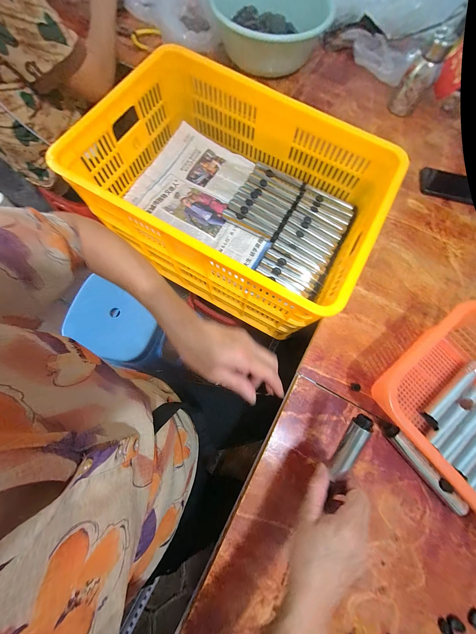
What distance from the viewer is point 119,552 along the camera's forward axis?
209 millimetres

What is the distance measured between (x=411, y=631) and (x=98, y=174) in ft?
3.218

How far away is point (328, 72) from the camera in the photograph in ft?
1.921

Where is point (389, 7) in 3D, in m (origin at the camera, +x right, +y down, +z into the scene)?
(0.438, -0.898, 0.622)

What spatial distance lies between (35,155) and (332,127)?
741 mm

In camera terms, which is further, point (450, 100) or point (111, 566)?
point (450, 100)

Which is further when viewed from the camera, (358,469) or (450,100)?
(450,100)

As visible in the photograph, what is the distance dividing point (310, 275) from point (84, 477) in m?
0.511

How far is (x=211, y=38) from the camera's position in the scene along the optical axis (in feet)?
1.802

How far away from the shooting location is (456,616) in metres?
0.309

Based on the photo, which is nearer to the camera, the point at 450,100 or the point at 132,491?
the point at 132,491

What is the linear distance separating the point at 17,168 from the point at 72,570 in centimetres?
88.3

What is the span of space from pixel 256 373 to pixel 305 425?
0.194 metres

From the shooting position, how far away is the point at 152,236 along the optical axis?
1.493 ft

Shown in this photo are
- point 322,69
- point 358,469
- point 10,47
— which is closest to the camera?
point 358,469

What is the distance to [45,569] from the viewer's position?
0.160 meters

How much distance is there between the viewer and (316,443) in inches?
14.27

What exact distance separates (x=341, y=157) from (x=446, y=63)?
317 mm

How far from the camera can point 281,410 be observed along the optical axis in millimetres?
373

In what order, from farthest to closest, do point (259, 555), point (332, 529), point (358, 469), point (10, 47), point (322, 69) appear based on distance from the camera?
point (322, 69)
point (10, 47)
point (358, 469)
point (259, 555)
point (332, 529)

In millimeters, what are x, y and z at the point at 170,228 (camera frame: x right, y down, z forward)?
(-118, -155, 376)

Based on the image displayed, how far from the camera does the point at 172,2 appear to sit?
595 millimetres

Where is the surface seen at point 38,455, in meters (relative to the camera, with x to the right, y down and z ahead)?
(-0.150, 0.104, 0.161)
